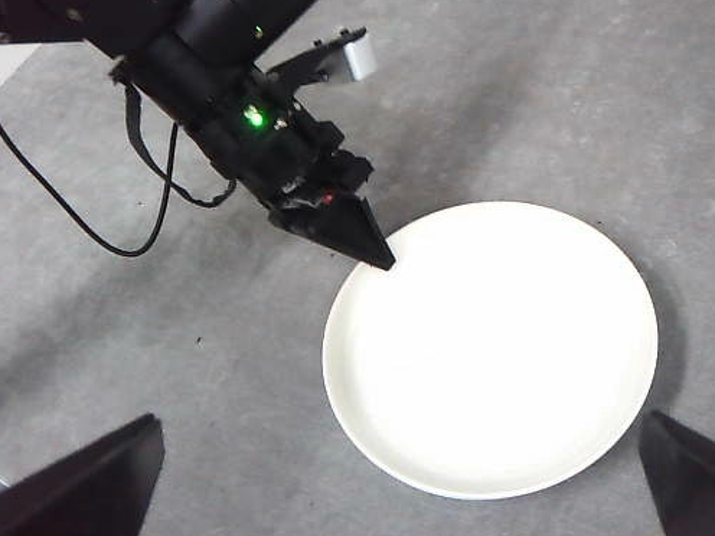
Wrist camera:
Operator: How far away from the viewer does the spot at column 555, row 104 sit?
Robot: ~0.529 meters
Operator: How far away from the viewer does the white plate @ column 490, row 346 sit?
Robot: ~0.429 meters
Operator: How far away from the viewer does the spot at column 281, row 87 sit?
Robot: ~0.387 meters
